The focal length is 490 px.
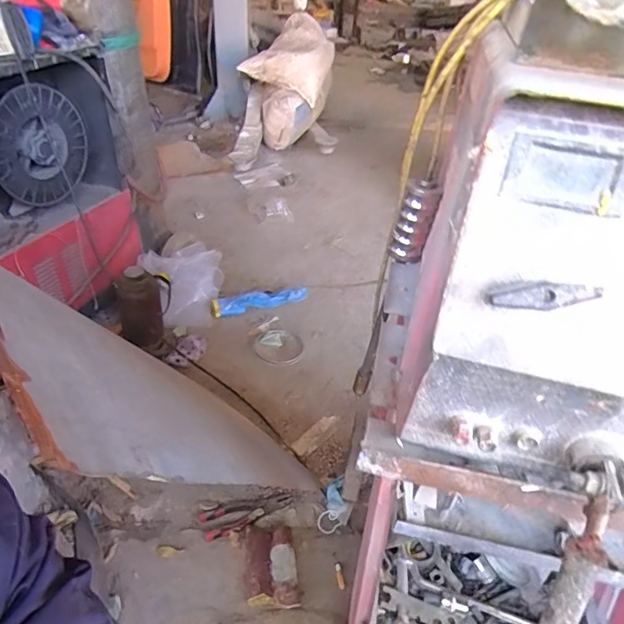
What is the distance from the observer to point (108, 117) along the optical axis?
124.3 centimetres

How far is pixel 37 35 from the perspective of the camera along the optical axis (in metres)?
1.136

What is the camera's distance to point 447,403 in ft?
1.244

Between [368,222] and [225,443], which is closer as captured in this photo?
[225,443]

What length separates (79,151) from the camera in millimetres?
1237

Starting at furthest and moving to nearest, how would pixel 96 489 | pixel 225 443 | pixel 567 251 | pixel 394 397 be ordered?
pixel 96 489 → pixel 225 443 → pixel 394 397 → pixel 567 251

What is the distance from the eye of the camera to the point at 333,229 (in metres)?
2.022

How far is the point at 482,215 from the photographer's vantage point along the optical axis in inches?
13.29

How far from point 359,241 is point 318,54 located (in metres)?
1.290

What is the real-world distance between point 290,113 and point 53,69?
5.225 ft

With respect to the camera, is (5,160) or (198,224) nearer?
(5,160)

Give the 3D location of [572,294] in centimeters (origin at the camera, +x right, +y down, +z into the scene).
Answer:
(15.9, -1.0, 30.8)

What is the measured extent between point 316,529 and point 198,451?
426mm

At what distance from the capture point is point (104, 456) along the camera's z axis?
46.8cm

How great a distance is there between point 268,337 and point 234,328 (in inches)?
4.73

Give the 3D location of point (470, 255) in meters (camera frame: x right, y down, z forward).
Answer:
(0.109, -0.038, 0.345)

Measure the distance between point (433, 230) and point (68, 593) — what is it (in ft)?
1.823

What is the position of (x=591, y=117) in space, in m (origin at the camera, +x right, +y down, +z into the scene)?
(0.177, -0.123, 0.328)

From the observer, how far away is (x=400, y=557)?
0.793 m

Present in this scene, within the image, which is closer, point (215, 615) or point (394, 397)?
point (394, 397)

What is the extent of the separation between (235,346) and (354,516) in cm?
63.7

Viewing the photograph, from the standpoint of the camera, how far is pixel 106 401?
557 millimetres

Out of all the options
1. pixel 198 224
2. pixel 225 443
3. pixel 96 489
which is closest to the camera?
pixel 225 443
